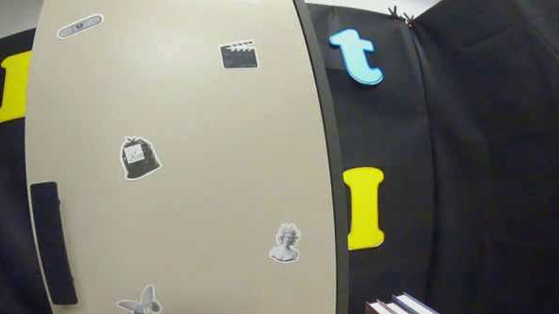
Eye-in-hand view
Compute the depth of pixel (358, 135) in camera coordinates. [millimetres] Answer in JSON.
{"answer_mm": 874}
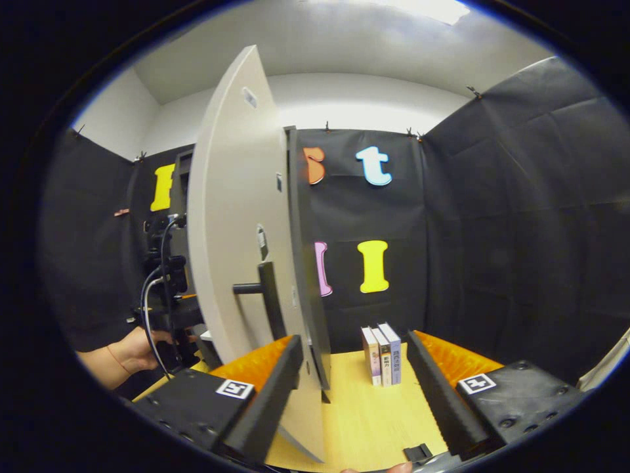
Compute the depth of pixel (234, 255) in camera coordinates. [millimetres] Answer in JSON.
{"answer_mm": 155}
